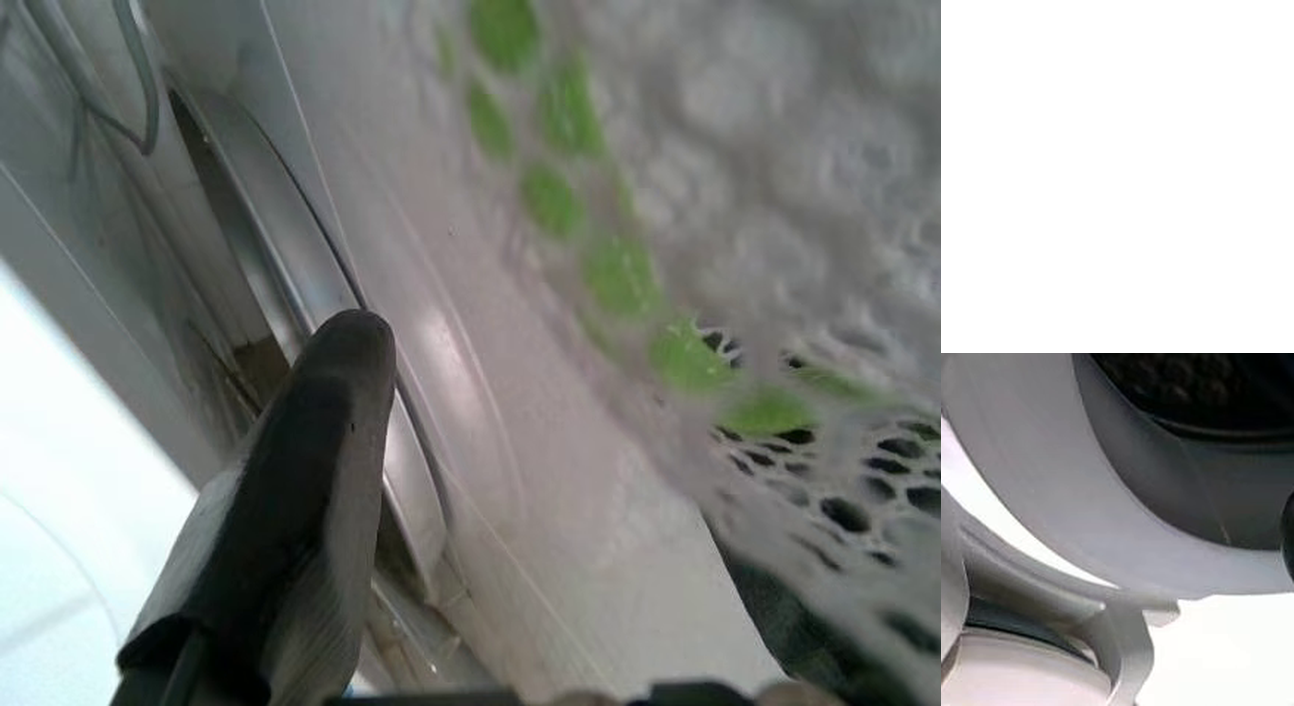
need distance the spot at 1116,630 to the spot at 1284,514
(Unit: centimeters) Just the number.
11.9

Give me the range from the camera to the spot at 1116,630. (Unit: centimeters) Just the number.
21.5

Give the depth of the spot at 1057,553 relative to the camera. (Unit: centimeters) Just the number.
18.5

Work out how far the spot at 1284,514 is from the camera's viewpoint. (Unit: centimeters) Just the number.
10.6

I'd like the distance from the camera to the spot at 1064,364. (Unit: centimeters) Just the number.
11.5

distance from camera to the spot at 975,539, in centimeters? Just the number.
16.8

